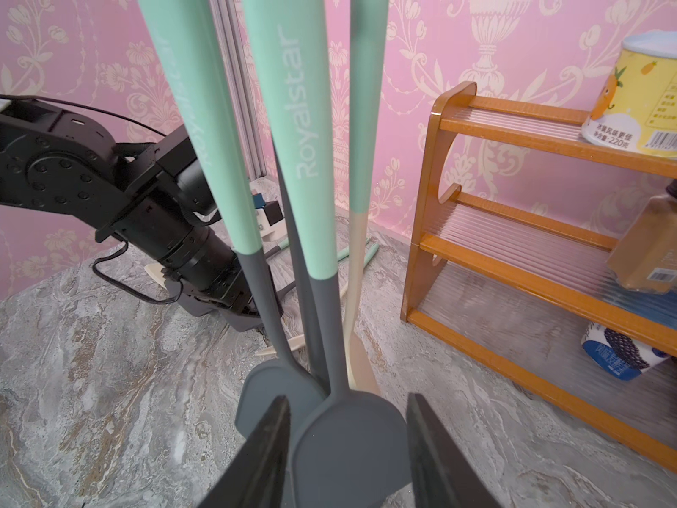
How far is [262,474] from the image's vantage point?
0.068 m

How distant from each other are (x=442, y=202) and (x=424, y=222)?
0.065 meters

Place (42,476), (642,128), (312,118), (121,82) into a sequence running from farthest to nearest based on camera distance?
(121,82), (42,476), (642,128), (312,118)

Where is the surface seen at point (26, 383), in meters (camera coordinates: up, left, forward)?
(-0.165, 0.428, 0.405)

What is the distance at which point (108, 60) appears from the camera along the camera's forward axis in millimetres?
553

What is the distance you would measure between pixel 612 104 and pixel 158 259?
408mm

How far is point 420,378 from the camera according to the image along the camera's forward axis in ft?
1.278

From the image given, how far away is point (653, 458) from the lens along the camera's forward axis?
11.76 inches

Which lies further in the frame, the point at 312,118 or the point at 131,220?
the point at 131,220

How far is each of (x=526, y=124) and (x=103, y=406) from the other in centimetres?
58.1

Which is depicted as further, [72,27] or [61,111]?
[72,27]

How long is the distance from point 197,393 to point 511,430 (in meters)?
0.399

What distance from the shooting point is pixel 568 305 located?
278mm

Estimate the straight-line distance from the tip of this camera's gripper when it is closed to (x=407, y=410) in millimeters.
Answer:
20

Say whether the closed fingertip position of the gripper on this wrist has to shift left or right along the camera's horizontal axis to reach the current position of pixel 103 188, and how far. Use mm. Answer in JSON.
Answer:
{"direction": "left", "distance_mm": 185}

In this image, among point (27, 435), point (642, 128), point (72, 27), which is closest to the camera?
point (642, 128)

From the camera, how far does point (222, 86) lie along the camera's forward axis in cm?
8.0

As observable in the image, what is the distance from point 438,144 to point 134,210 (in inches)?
11.33

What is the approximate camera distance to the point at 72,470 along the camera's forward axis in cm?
32.9

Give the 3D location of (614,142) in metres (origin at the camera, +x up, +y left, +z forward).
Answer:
(0.080, -0.212, 0.211)

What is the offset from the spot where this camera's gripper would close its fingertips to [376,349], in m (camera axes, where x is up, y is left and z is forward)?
(-0.083, -0.054, 0.327)

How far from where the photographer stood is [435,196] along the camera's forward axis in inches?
13.03

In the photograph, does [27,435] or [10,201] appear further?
[27,435]

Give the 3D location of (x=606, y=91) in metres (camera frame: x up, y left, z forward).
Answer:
(0.117, -0.207, 0.212)

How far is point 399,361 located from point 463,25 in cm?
44.8

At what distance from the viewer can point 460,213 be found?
1.315 ft

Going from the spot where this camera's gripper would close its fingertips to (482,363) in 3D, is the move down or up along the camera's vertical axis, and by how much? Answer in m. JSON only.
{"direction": "down", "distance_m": 0.090}
